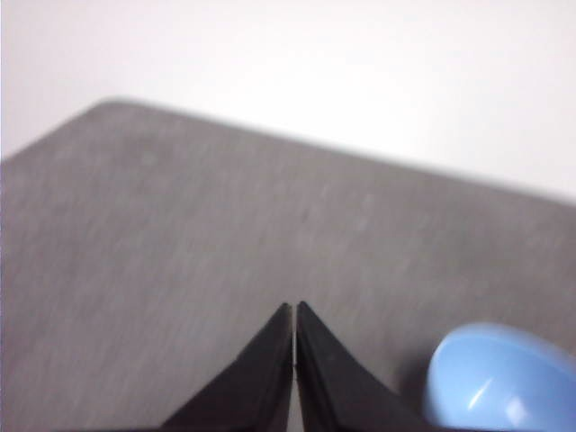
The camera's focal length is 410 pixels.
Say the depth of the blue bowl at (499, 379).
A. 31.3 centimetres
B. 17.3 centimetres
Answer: A. 31.3 centimetres
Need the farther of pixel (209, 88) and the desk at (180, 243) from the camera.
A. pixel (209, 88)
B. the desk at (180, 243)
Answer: A. pixel (209, 88)
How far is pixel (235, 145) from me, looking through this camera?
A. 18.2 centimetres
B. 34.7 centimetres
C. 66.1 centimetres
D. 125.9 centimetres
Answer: C. 66.1 centimetres
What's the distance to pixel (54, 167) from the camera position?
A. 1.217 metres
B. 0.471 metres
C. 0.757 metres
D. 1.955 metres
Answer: B. 0.471 metres
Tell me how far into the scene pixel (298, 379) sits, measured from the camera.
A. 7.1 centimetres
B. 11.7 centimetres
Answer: B. 11.7 centimetres
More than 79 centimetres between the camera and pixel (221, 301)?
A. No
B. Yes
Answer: A. No
